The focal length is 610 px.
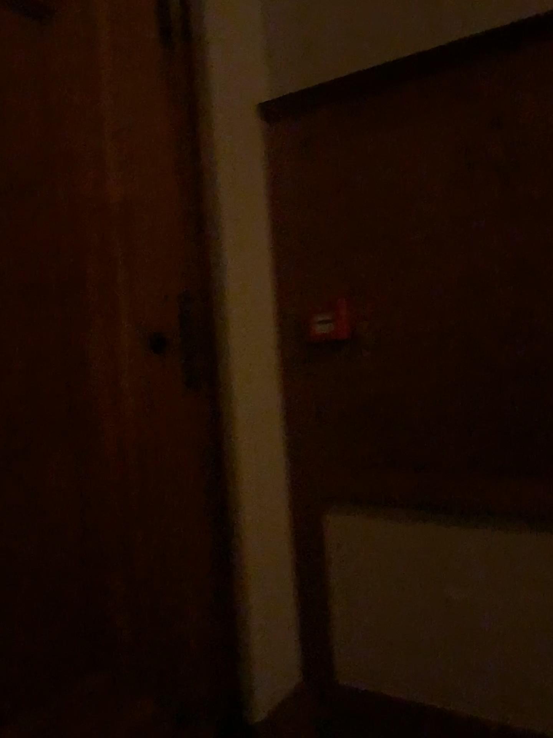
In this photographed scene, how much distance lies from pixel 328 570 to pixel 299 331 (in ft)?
2.75

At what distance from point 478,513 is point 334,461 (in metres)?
0.49

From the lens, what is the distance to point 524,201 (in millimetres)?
1717

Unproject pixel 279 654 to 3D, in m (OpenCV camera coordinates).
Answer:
(0.01, 1.04, 2.17)

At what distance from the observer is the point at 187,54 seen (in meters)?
1.96

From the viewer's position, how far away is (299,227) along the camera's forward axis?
2.09 metres

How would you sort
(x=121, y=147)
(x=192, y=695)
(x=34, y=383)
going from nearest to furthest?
(x=34, y=383) → (x=121, y=147) → (x=192, y=695)

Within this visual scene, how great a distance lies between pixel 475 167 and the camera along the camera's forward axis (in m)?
1.78

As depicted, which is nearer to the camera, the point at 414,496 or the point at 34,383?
the point at 34,383

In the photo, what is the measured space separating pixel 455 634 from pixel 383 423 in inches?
27.1

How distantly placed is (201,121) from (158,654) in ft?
5.37

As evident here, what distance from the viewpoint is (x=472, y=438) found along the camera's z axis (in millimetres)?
1828

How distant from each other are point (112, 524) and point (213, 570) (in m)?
0.48

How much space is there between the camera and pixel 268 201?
2.15 meters

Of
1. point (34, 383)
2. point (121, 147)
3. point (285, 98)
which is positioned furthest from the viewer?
point (285, 98)

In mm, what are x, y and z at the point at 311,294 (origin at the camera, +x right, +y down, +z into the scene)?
(121, -227, 2078)

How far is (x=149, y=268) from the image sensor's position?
1825 mm

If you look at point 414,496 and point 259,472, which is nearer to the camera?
point 414,496

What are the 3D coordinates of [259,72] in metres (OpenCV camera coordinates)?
(-0.06, -1.02, 2.17)

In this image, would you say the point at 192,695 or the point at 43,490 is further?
the point at 192,695

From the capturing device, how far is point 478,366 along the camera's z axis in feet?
5.94

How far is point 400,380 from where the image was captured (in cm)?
193

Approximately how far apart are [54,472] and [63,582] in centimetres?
27
